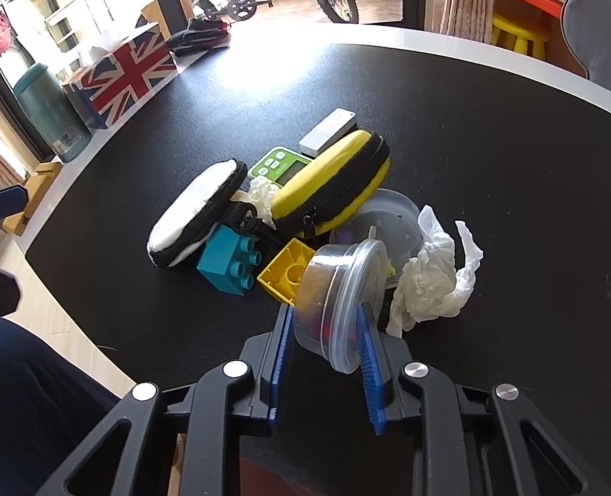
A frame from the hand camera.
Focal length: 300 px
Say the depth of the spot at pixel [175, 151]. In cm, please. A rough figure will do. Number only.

28

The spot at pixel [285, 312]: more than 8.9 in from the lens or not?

No.

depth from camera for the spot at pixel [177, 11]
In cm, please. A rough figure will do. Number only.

91

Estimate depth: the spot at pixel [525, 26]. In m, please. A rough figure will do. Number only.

0.75

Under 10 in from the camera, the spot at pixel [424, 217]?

Yes.

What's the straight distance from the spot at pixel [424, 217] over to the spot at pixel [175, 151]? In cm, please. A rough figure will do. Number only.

25

